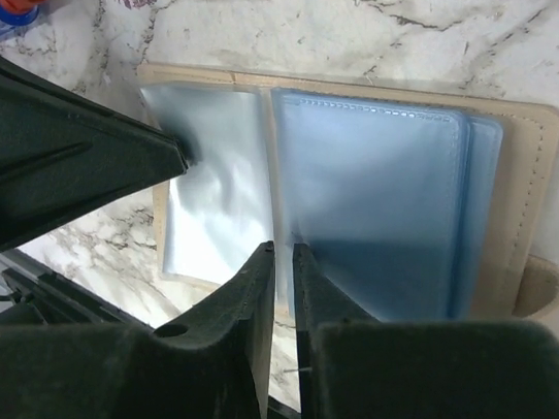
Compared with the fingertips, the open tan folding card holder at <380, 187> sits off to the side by 2.9 centimetres right.
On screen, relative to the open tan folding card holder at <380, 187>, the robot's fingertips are lower.
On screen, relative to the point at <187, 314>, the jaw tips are higher.
